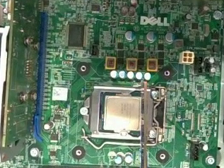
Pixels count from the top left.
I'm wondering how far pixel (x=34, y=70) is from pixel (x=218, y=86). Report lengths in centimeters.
roughly 16.1 centimeters
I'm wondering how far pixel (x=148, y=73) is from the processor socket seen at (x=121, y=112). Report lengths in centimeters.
roughly 4.2 centimeters
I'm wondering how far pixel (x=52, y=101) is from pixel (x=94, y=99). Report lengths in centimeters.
roughly 3.9 centimeters
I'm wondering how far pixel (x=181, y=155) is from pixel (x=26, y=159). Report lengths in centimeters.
roughly 14.0 centimeters
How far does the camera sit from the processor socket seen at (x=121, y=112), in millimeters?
Close to 247 millimeters.
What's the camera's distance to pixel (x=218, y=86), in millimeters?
251 millimeters from the camera.
